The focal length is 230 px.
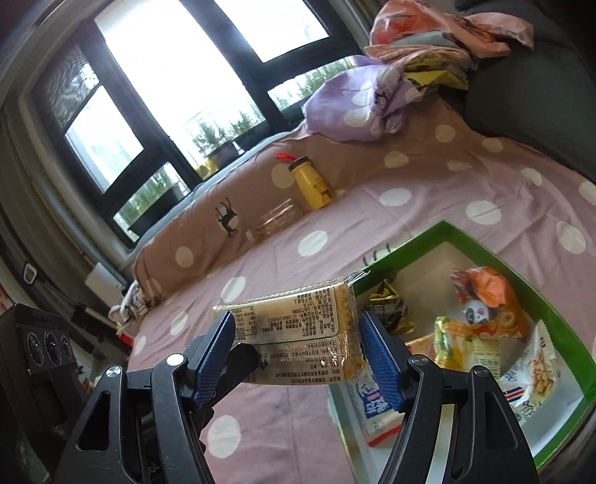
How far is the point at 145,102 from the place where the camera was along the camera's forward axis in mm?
853

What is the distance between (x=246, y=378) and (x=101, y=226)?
153.8 centimetres

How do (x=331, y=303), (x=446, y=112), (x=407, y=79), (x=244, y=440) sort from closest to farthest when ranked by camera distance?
(x=331, y=303) → (x=244, y=440) → (x=407, y=79) → (x=446, y=112)

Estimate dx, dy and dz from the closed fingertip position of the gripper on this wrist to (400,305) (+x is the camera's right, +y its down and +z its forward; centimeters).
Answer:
(10.4, 1.5, 8.5)

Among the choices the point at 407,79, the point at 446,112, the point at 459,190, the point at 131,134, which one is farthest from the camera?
the point at 131,134

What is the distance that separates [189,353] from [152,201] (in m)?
1.458

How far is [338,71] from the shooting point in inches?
39.70

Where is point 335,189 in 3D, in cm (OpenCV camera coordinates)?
(10.1, -17.1, 57.6)

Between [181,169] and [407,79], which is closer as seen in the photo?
[407,79]

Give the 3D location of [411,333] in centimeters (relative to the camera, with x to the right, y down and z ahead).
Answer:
(12.9, 8.7, 22.5)

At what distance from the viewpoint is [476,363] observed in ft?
0.439

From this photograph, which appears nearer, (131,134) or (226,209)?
(226,209)

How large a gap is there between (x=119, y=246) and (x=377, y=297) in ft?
5.062

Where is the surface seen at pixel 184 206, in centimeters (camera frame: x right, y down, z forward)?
(-36.6, -15.8, 67.6)

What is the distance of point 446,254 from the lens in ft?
0.848

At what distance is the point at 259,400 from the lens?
0.264 meters

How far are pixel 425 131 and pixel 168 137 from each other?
1191mm

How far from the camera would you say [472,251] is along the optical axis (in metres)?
0.196

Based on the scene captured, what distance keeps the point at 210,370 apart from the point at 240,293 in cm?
40.4

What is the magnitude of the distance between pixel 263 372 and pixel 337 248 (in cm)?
31.5

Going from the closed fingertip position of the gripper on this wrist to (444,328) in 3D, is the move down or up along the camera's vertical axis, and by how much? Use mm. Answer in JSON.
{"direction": "down", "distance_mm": 28}

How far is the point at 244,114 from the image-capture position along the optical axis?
1.088 metres

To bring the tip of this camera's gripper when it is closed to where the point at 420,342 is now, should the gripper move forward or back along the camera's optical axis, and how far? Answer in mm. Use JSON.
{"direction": "forward", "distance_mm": 57}

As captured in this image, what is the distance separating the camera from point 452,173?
0.390 m

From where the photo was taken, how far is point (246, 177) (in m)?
0.603

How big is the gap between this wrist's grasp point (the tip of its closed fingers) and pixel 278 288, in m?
0.294

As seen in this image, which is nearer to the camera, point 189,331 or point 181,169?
point 189,331
